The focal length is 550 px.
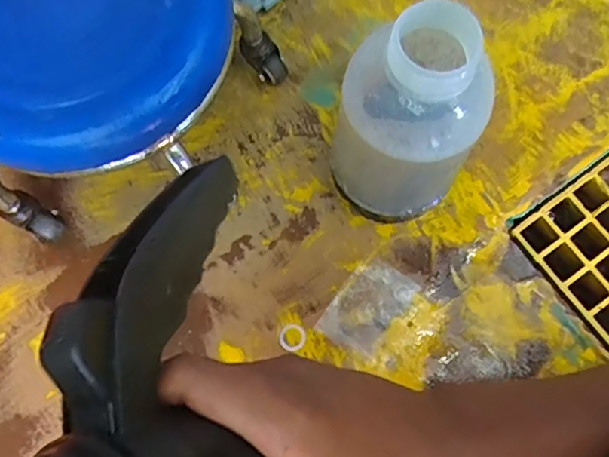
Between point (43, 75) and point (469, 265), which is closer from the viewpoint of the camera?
point (43, 75)

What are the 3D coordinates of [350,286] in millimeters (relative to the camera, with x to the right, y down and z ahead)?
(48, 61, 572)

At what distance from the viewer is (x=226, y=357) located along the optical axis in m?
0.554

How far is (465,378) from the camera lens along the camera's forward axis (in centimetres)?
54.3

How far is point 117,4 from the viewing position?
0.449 meters

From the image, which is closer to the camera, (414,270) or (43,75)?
(43,75)

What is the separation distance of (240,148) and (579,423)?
1.498 ft

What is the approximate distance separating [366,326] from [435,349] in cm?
7.1

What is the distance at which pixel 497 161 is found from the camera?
23.91 inches

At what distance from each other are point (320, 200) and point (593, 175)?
0.298m

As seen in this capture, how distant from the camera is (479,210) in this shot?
59.4 cm

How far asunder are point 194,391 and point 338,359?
1.215 ft

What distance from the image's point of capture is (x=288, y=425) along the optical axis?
0.620ft

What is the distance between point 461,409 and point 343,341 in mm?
322

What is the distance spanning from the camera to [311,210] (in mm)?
595

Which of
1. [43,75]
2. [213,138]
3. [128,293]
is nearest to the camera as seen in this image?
[128,293]

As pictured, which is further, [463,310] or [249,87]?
[249,87]

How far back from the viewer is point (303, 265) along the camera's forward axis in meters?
0.579

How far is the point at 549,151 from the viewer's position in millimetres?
609

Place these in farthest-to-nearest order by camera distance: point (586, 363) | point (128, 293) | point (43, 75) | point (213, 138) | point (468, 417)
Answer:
point (213, 138), point (586, 363), point (43, 75), point (468, 417), point (128, 293)

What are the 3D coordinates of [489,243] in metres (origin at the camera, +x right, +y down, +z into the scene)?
(0.196, 0.016, 0.585)

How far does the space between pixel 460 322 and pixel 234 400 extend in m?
0.416

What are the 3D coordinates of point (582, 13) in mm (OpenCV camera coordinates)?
(330, -255, 654)
